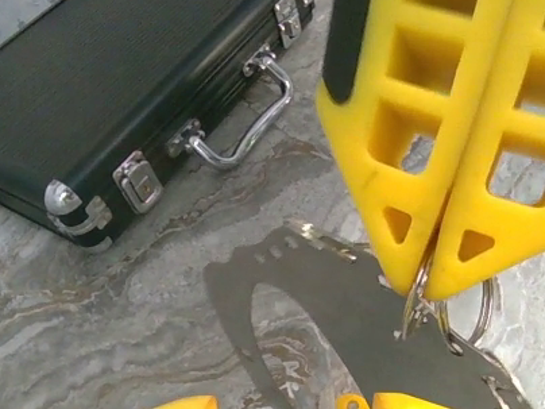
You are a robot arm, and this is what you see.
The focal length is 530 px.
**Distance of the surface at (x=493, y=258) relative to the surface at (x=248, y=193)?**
roughly 29.5 centimeters

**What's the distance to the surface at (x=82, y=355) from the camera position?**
Estimated at 31.7 centimeters.

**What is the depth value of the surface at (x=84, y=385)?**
Somewhere near 30.4 centimeters.

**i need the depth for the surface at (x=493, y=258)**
The surface at (x=493, y=258) sits about 8.2 centimeters away.

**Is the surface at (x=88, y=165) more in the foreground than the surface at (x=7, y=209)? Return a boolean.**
True

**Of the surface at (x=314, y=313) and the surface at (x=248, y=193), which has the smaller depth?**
I'd say the surface at (x=314, y=313).

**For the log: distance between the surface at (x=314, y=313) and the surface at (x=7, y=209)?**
The distance is about 26.9 centimeters.

